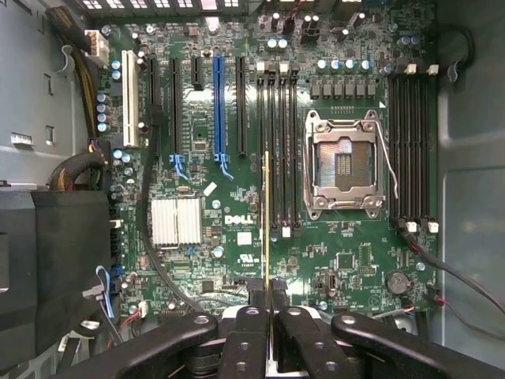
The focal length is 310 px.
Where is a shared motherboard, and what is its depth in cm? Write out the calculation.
Pixel: (295, 159)
Edge pixels: (112, 160), (435, 156)
Apparent span = √((435 - 112)² + (160 - 156)²) = 323 px
Actual span ≈ 30.5 cm
Distance = focal length · actual span / apparent span = 310 · 30.5 / 323 = 29.3 cm
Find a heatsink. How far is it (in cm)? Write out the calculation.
Pixel: (176, 217)
Edge pixels: (151, 221), (200, 221)
Apparent span = 200 - 151 = 49 px
Actual span ≈ 4.6 cm
Distance = focal length · actual span / apparent span = 310 · 4.6 / 49 = 29.1 cm
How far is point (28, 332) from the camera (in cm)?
17.8
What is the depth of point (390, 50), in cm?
29.4
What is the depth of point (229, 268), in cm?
29.8
